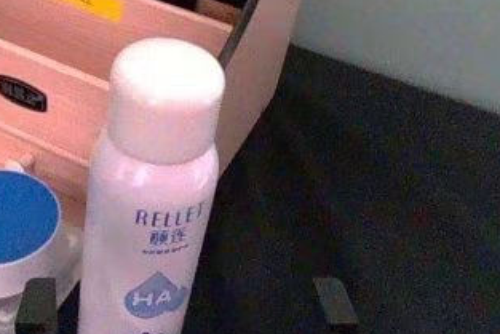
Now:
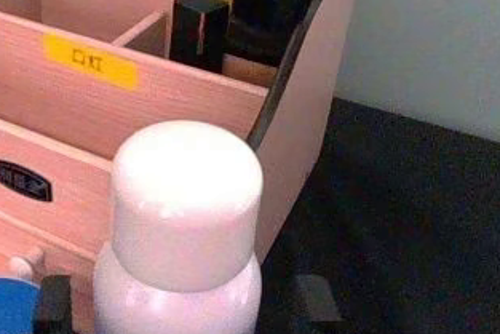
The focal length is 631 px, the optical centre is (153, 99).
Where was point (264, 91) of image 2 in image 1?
[230, 28]
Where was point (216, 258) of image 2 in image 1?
[187, 137]
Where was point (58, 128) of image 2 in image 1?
[48, 54]
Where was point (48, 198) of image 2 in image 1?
[43, 109]
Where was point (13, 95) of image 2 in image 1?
[9, 23]
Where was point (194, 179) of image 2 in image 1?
[174, 78]
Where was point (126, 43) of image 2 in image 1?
out of view
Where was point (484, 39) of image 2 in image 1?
out of view
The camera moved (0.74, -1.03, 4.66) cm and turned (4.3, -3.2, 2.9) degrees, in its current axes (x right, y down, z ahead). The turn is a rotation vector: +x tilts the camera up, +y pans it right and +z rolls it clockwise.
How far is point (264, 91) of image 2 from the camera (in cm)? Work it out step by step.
Match in image 1: (230, 28)
Lens distortion: small
With the camera's turn undone = (230, 28) rotated by (-4.3, 3.2, -2.9) degrees = (263, 71)
Disparity in y = 71 - 91 = -20 px
Pixels from centre = 71 - 99 = -28 px
Depth = (focal length × move down - pixels from centre × move ahead) / disparity = (631 × (-1.03) - (-28) × 4.66) / (-20) = (-649.93 - (-130.48)) / (-20) = -519.45 / (-20) = 26.0 cm
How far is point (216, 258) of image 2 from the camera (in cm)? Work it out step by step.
Match in image 1: (187, 137)
Lens distortion: small
With the camera's turn undone = (187, 137) rotated by (-4.3, 3.2, -2.9) degrees = (226, 182)
Disparity in y = 182 - 258 = -76 px
Pixels from centre = 182 - 99 = 83 px
Depth = (focal length × move down - pixels from centre × move ahead) / disparity = (631 × (-1.03) - 83 × 4.66) / (-76) = (-649.93 - 386.78) / (-76) = -1036.71 / (-76) = 13.6 cm
